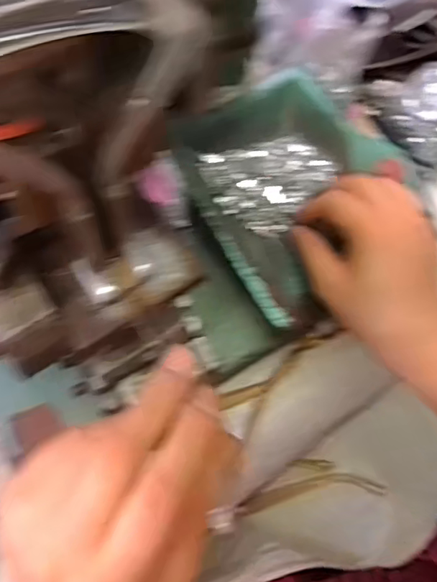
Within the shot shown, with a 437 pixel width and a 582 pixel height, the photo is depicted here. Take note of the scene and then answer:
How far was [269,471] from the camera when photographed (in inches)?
18.61

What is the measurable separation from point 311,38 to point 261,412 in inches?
14.07

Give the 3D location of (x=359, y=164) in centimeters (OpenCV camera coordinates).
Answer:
(11.8, -11.3, 48.2)

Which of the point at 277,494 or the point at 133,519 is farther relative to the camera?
the point at 277,494

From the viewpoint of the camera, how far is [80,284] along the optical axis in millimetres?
272

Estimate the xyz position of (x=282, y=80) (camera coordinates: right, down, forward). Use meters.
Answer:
(0.056, -0.195, 0.491)

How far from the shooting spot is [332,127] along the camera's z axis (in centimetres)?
47.7

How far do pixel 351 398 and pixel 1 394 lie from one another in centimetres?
33.8

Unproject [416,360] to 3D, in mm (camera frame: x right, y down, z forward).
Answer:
(122, 40, 374)

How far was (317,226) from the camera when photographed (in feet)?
1.374

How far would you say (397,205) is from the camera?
0.388m

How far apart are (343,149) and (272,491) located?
12.59 inches

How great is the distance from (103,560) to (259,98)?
400 mm

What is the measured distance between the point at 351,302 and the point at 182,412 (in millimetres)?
188

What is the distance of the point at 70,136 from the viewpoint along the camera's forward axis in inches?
7.03

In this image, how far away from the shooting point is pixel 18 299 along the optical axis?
0.870ft

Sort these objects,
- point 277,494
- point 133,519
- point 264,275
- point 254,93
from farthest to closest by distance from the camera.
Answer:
point 277,494 → point 254,93 → point 264,275 → point 133,519

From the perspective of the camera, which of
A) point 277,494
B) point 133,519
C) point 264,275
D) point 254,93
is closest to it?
point 133,519

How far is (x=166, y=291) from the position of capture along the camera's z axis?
11.22 inches

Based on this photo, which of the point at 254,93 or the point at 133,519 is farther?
the point at 254,93

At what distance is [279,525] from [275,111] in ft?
1.228

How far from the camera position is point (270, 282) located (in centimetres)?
42.2
